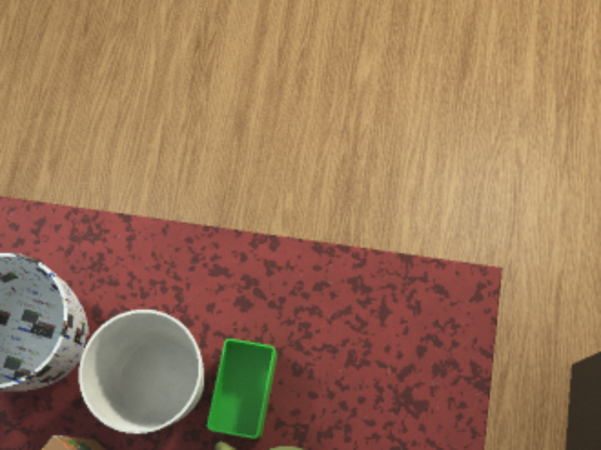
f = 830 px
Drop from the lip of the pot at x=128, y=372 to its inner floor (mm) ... 97
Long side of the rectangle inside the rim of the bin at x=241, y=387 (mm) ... 91
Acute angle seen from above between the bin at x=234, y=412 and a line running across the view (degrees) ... 79
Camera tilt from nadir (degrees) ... 17
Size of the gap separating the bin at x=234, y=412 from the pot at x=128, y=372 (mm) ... 12
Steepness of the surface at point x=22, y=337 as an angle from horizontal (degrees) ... 0
